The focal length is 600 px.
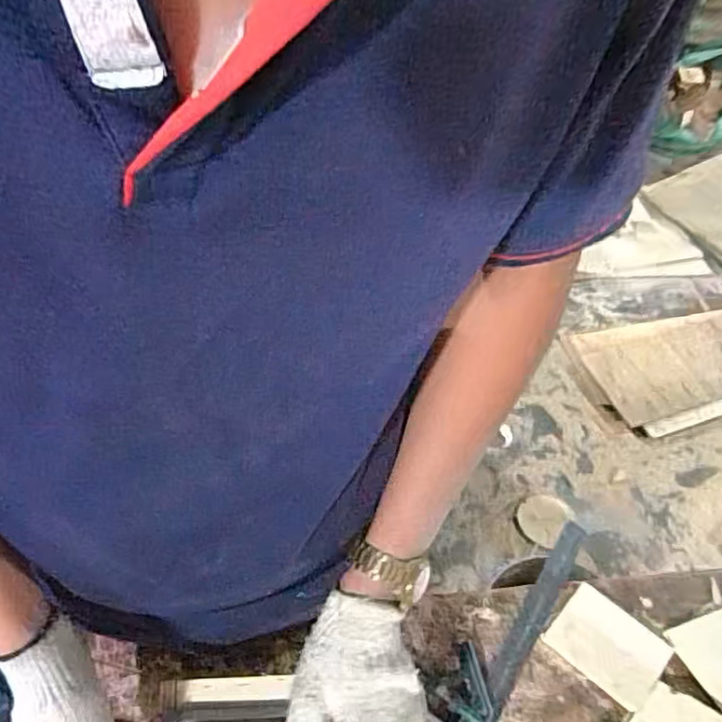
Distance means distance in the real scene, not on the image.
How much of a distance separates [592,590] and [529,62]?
21.38 inches

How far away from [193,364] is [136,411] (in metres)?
0.038

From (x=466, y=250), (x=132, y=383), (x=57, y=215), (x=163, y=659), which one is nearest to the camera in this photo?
(x=57, y=215)

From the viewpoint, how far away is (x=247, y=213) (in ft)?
0.742

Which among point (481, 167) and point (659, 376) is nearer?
point (481, 167)

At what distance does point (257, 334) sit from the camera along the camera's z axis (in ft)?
0.853

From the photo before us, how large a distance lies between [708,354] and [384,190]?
1.947m

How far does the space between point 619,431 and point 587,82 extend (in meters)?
1.640

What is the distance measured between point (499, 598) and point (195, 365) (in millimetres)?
494

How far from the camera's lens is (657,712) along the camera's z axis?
1.835 ft

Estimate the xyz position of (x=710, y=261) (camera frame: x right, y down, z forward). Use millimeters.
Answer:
(1106, -287, 2283)

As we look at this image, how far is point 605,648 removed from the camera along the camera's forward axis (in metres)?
0.595

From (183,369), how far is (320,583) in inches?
10.13

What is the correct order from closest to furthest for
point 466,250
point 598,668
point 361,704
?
1. point 466,250
2. point 361,704
3. point 598,668

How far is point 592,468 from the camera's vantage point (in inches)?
65.83

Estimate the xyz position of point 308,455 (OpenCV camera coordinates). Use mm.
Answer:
(-30, 52, 316)

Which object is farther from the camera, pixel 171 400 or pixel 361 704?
pixel 361 704

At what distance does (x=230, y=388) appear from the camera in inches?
10.56

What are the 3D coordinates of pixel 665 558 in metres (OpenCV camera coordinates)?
(0.712, 0.489, 1.521)

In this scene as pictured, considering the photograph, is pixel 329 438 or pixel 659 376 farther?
pixel 659 376

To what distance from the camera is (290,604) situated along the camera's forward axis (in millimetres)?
461

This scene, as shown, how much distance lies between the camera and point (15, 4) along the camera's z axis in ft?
0.522

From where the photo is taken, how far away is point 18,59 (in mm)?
168
